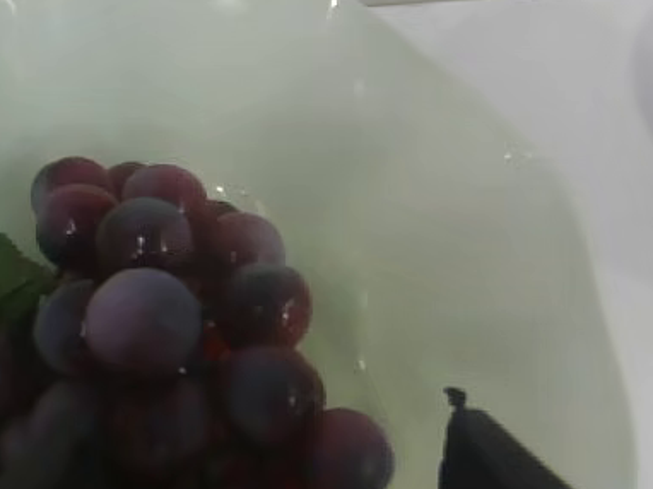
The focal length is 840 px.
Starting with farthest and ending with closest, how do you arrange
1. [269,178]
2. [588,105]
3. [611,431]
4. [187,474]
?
[588,105]
[611,431]
[269,178]
[187,474]

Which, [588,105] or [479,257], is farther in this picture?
[588,105]

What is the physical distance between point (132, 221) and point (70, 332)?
0.081 feet

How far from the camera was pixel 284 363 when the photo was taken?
0.511 feet

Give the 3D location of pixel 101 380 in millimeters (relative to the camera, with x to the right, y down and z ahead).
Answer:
(-42, 26, 155)

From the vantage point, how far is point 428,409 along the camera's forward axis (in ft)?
0.78

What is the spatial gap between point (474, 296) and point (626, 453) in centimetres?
8.2

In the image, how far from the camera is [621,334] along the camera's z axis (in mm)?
276

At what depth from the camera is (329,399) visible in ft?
0.80

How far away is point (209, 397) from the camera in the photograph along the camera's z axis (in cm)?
15.7

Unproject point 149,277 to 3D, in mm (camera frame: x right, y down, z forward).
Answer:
(-32, 6, 151)

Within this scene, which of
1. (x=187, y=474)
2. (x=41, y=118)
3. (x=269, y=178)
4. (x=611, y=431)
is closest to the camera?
(x=187, y=474)

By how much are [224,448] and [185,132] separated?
0.10 meters

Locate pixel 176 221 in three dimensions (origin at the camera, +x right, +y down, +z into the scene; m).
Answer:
(-0.030, -0.005, 0.167)

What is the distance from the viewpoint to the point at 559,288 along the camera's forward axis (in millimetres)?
275

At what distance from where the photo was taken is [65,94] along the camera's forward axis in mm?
212

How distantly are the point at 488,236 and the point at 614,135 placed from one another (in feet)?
0.30

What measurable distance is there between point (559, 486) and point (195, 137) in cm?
15.5

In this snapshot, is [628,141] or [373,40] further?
[628,141]

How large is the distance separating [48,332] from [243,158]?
0.303 ft

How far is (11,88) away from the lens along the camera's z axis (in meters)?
0.20

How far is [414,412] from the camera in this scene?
0.788ft
